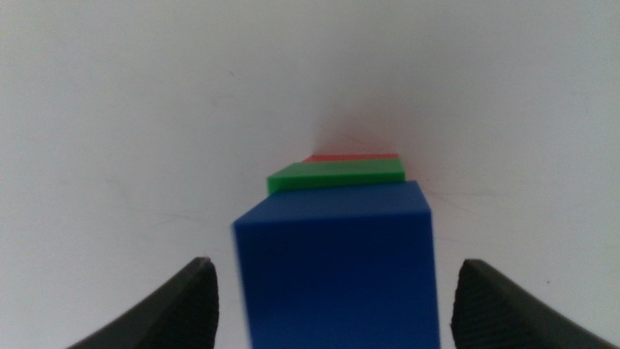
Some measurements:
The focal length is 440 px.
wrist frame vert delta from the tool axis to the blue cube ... 0.4 in up
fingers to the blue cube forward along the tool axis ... 0.5 in
